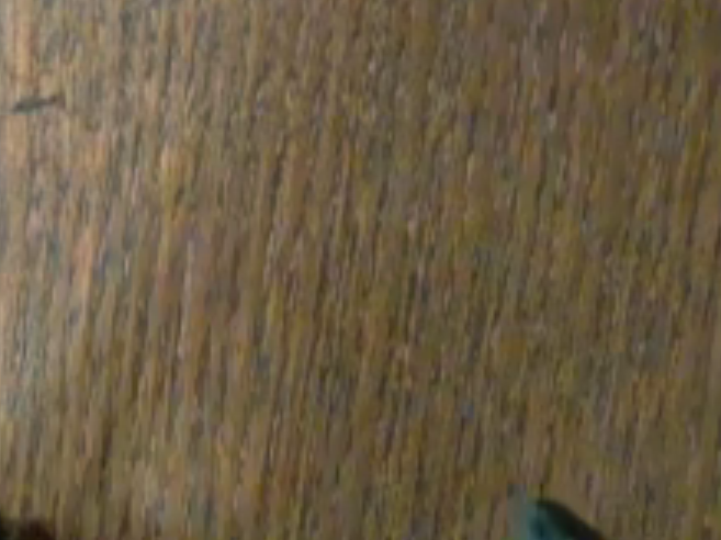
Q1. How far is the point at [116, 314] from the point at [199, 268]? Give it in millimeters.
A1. About 9 mm.

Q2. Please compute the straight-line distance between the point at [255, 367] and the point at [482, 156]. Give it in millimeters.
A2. About 29 mm.

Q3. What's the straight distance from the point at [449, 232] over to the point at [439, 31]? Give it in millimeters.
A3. About 19 mm.

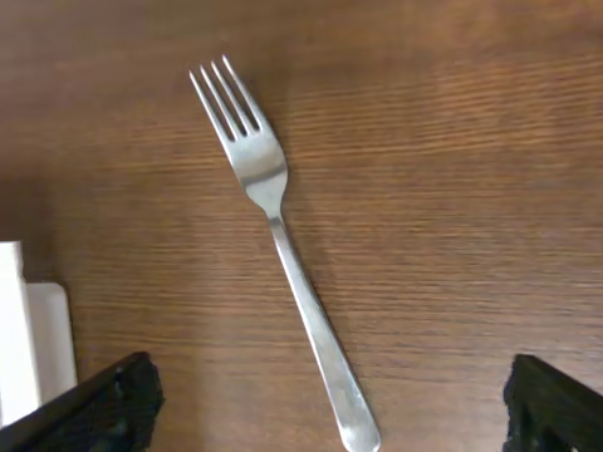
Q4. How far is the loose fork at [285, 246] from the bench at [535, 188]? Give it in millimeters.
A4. About 115 mm.

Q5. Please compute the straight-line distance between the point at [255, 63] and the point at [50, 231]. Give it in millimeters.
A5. About 152 mm.

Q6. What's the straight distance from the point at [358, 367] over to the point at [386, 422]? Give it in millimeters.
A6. About 29 mm.

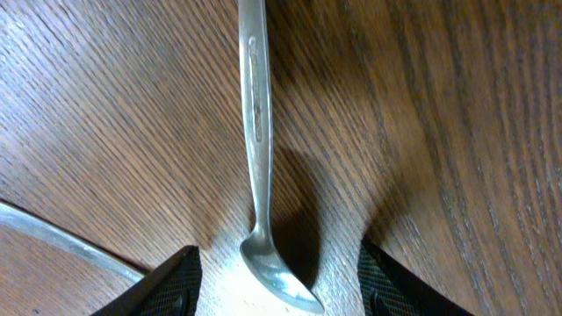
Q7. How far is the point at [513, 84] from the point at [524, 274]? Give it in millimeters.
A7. About 66 mm.

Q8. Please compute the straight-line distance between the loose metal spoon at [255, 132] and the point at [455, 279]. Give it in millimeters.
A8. About 85 mm.

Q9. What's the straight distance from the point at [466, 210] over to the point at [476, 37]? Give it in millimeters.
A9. About 49 mm.

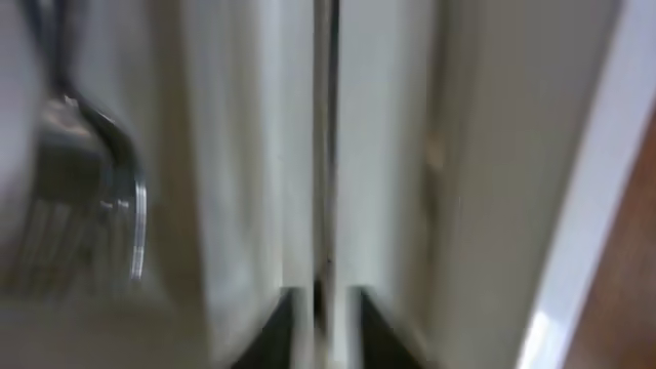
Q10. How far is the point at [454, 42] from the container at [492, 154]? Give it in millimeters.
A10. About 47 mm.

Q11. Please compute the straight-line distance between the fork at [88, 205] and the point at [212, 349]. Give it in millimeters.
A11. About 83 mm.

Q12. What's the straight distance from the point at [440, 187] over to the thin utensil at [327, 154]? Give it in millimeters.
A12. About 50 mm.

